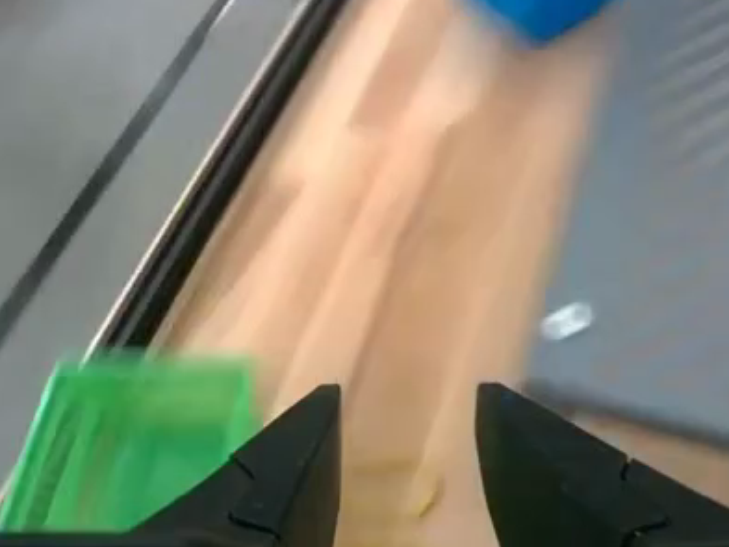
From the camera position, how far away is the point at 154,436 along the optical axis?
0.335m

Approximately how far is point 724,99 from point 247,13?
2.042 meters

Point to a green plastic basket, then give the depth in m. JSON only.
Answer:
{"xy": [130, 438], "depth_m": 0.334}

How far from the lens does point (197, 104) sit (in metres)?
1.840

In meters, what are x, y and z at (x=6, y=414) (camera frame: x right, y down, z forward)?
(-0.859, 0.338, 1.408)

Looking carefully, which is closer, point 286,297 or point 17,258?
point 286,297

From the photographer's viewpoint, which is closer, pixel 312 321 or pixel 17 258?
pixel 312 321

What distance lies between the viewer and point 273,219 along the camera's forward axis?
403mm

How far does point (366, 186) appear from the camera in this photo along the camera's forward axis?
40.2cm

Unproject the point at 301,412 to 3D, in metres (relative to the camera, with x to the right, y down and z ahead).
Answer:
(-0.010, 0.021, 0.090)

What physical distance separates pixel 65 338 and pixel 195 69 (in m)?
0.948

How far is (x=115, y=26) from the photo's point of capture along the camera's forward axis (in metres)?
2.150

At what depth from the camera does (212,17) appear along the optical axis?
204.8cm

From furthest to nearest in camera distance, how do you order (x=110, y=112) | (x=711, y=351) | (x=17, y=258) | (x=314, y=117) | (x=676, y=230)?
(x=110, y=112) → (x=17, y=258) → (x=314, y=117) → (x=676, y=230) → (x=711, y=351)

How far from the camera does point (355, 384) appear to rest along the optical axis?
1.080ft

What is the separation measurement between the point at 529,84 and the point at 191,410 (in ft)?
1.005

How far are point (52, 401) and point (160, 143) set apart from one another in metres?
1.617

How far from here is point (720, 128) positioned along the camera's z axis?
8.02 inches
